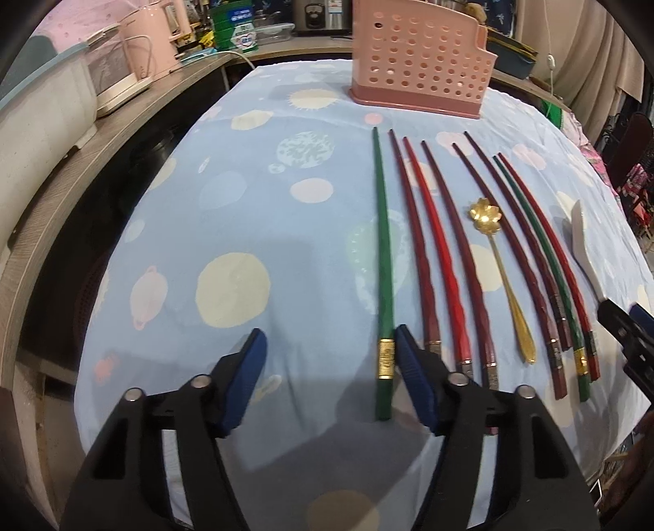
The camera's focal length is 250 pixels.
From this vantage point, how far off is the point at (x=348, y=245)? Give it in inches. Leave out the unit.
5.8
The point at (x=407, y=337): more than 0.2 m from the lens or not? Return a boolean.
False
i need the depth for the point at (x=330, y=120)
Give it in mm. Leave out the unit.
228
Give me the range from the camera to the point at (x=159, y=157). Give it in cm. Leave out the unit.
43.1
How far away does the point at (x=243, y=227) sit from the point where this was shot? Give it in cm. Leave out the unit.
15.8
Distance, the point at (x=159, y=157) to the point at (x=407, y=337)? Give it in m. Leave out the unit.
0.590
